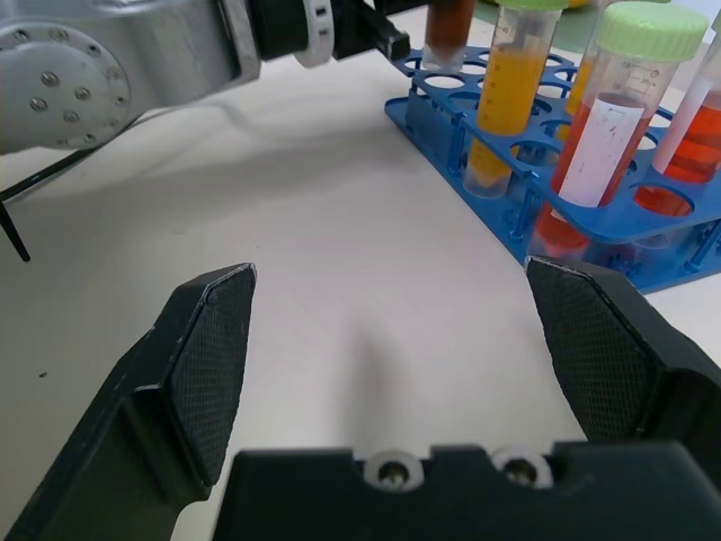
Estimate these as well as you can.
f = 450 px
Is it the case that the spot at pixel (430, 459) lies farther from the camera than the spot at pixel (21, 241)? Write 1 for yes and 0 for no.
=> 0
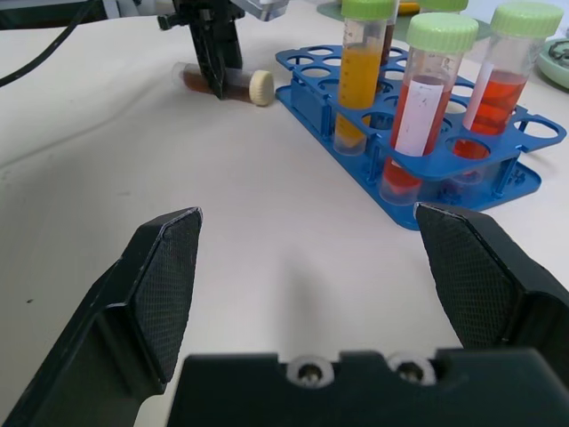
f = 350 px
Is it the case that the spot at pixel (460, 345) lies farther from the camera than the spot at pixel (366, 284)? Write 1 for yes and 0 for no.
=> 0
